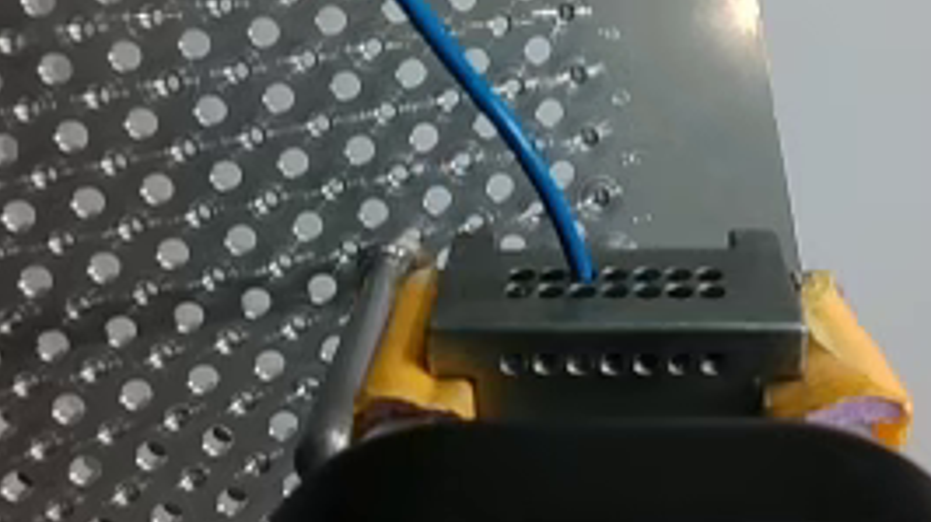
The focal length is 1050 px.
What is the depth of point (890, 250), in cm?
36.7
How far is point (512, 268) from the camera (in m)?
0.124
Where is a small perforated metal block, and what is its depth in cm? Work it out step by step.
Position in the image: (659, 341)
Endpoints: (431, 328), (799, 323)
Size in the image = √((799 - 431)² + (328 - 323)²) = 368 px
Actual size ≈ 4.0 cm
Distance = focal length · actual size / size in the image = 1050 · 4.0 / 368 = 11.4 cm
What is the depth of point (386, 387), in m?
0.112
